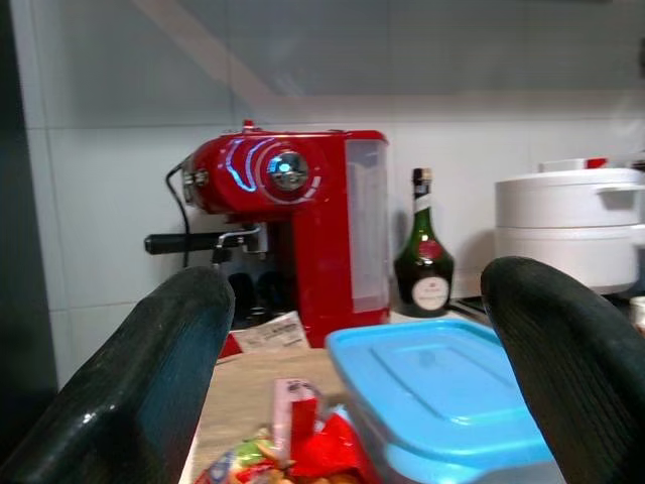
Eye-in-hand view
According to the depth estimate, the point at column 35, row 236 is 58.3 cm from the camera.
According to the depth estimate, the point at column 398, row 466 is 16.7 cm from the camera.
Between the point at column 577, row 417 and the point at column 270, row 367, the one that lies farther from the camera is the point at column 270, row 367.
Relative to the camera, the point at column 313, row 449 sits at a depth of 22.5 cm.
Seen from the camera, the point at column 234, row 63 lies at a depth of 69.8 cm.
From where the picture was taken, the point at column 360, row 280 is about 53.2 cm away.
